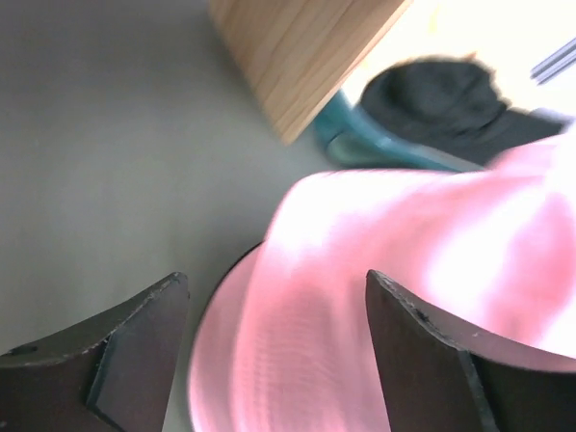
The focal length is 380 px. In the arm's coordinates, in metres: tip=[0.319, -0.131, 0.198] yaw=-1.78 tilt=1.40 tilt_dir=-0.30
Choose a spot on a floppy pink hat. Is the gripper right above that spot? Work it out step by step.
Floppy pink hat: at (481, 243)
Spot straight below the gripper: (172, 357)
Error right in the image ~ 0.064 m
Error up in the image ~ 0.011 m
Image right, in the arm's axes = (cos(yaw), sin(yaw)) = (cos(-1.78), sin(-1.78)) = (-0.208, -0.978)
Image up, in the arm's axes = (-sin(yaw), cos(yaw)) = (0.978, -0.208)
Move = error right * image right + error up * image up = 0.064 * (-0.208, -0.978) + 0.011 * (0.978, -0.208) = (-0.003, -0.065) m
New position = tip + move = (0.319, -0.131) + (-0.003, -0.065) = (0.316, -0.196) m
Distance to move = sqrt((-0.003)**2 + (-0.065)**2) = 0.065 m
Lined up (within 0.02 m)? 0.065 >= 0.02, so no
